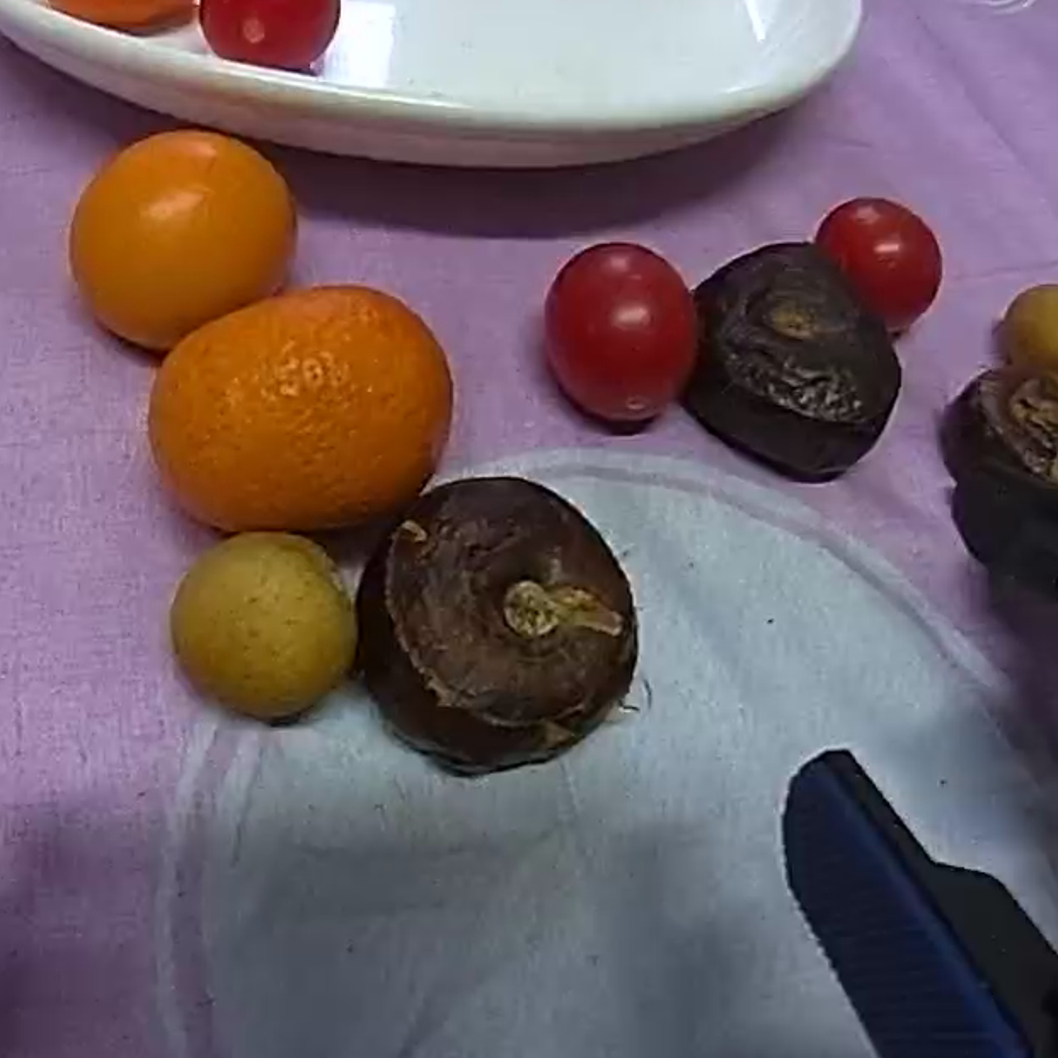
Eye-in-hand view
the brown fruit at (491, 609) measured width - 4.0 cm
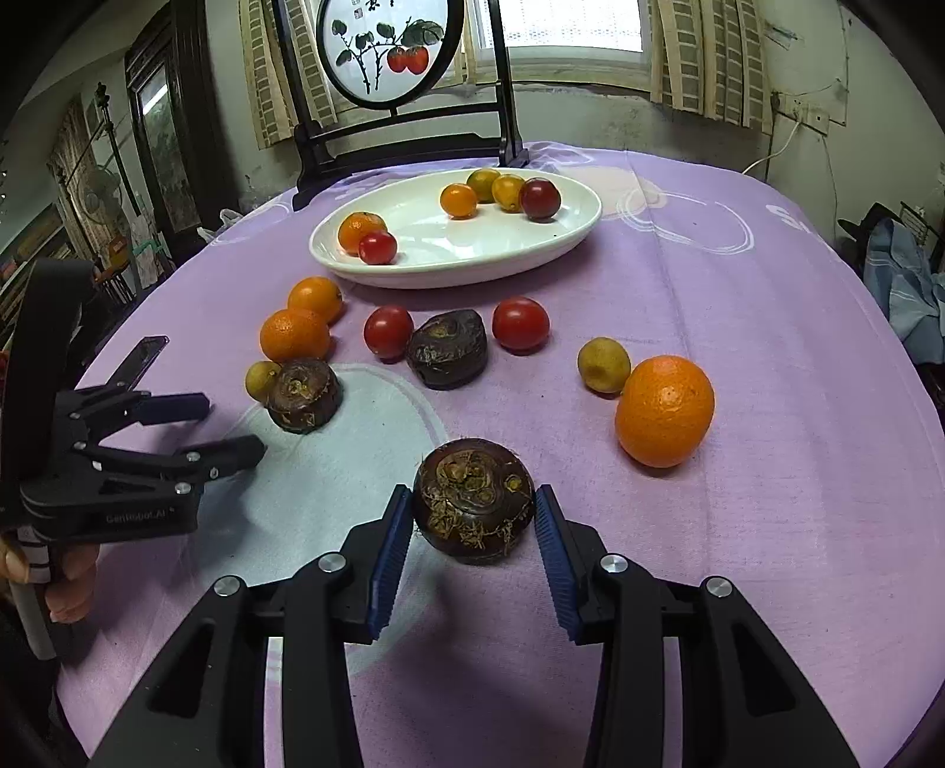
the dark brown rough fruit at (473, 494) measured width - 4.0 cm
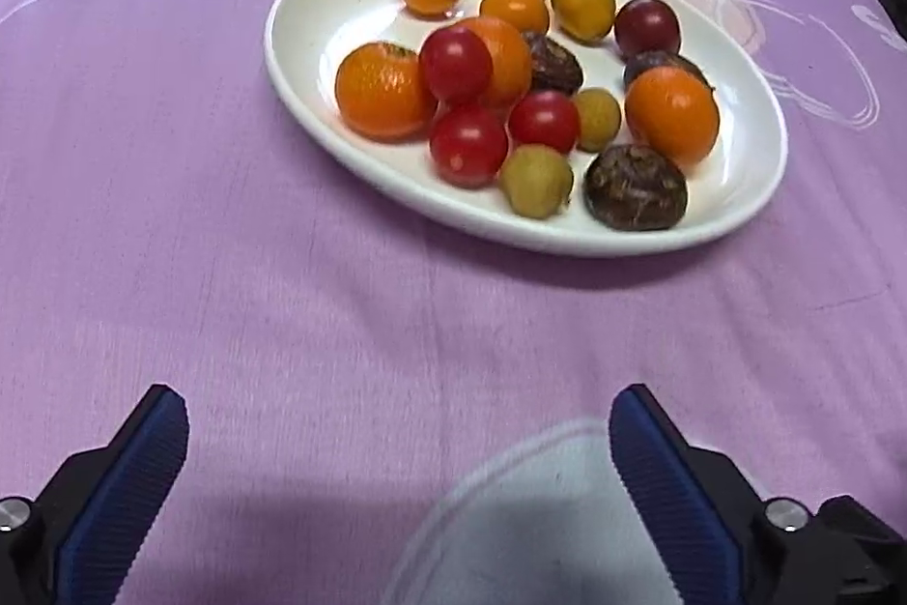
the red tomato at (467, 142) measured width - 3.0 cm
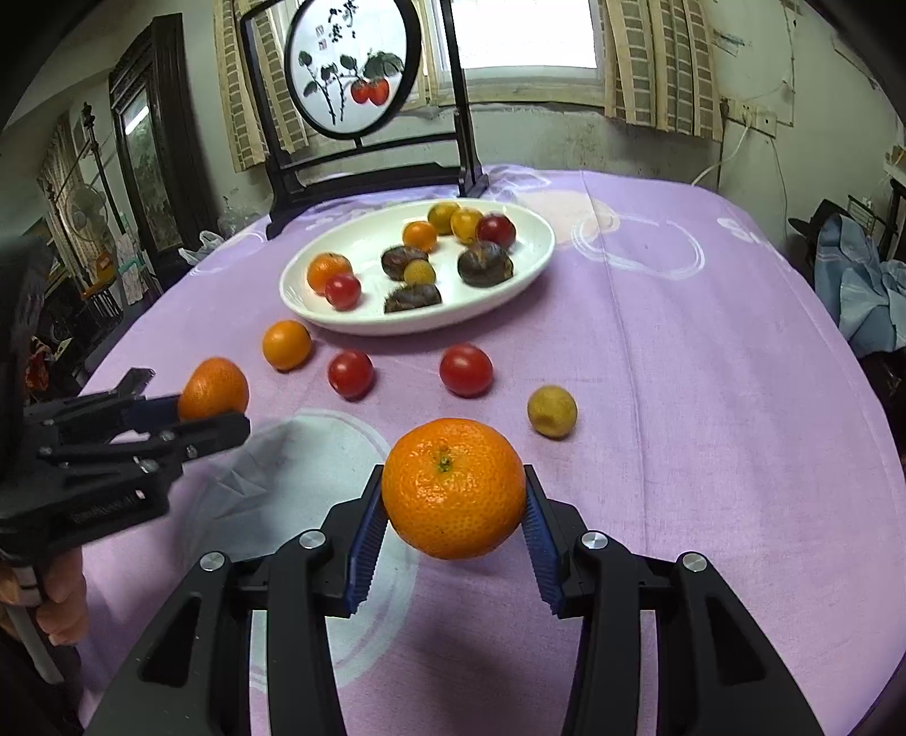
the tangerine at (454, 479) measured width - 4.2 cm
